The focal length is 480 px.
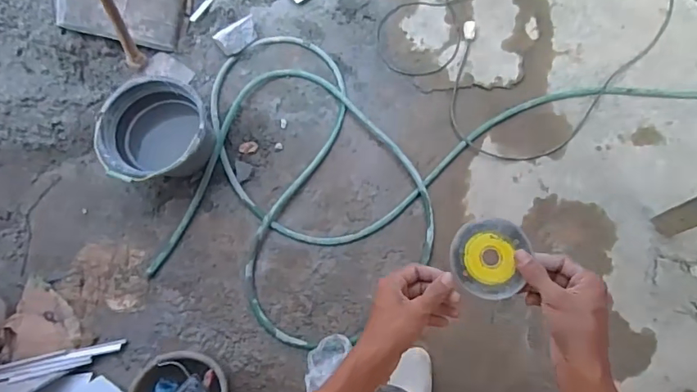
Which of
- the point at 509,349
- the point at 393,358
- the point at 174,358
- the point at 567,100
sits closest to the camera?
the point at 393,358

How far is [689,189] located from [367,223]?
40.98 inches

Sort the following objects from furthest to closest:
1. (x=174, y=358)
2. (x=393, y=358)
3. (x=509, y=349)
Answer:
(x=509, y=349)
(x=174, y=358)
(x=393, y=358)

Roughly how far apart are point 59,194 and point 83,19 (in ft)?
1.80

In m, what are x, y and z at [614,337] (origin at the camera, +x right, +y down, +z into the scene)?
(0.789, 0.417, 1.388)

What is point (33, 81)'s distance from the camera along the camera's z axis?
155.7 centimetres

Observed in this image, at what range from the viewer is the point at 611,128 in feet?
4.94

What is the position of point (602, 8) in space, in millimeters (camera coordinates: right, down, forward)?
(916, -676, 1601)

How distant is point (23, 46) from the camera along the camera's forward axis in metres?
1.51

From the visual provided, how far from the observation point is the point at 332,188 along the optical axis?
155.1 centimetres

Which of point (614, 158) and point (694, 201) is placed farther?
point (614, 158)

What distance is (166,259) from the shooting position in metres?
1.53

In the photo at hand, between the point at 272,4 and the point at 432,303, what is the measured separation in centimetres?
149.1

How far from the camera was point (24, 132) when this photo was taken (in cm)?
160.1

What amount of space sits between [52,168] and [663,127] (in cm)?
197.0

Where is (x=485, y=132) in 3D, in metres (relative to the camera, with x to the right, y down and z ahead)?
(0.459, -0.212, 1.553)

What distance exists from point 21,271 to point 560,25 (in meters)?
1.92

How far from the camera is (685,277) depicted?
1.36m

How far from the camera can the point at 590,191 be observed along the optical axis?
147.4cm

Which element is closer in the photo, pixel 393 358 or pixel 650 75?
pixel 393 358

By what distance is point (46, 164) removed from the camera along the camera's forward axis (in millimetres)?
1582

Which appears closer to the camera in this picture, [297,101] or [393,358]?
[393,358]

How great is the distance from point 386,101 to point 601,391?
50.56 inches
